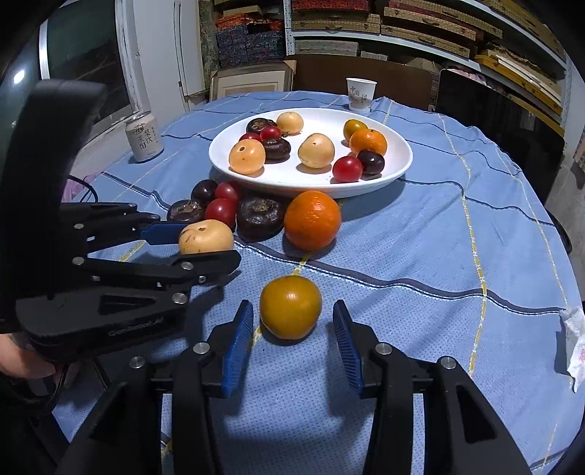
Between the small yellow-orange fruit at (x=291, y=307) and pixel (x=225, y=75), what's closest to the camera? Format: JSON {"result": "small yellow-orange fruit at (x=291, y=307)"}
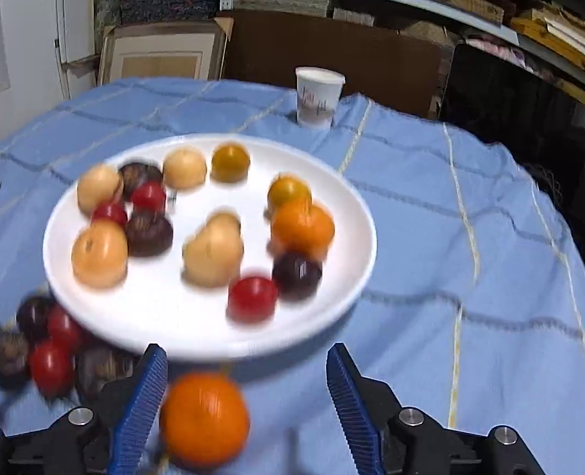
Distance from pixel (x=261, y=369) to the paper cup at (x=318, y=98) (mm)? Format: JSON {"result_mm": 392}
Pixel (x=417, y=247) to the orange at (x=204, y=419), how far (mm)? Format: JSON {"result_mm": 244}
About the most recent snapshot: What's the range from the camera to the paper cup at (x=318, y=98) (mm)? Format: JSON {"result_mm": 462}
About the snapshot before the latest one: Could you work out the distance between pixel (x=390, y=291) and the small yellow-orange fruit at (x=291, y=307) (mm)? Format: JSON {"result_mm": 82}
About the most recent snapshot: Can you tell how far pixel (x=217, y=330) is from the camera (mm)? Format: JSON {"result_mm": 201}
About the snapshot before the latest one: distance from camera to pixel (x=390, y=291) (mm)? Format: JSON {"result_mm": 151}
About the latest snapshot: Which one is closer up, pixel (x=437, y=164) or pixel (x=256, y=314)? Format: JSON {"result": "pixel (x=256, y=314)"}
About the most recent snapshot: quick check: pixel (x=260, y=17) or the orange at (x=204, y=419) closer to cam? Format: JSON {"result": "orange at (x=204, y=419)"}
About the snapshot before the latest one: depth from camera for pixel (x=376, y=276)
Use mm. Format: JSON {"result_mm": 161}
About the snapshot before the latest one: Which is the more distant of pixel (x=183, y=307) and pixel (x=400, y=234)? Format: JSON {"result": "pixel (x=400, y=234)"}
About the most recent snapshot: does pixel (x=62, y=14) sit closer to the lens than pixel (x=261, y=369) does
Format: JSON {"result": false}
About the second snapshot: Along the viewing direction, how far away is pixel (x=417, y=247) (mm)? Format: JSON {"result_mm": 306}
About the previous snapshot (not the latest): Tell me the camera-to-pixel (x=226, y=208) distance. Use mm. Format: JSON {"result_mm": 185}
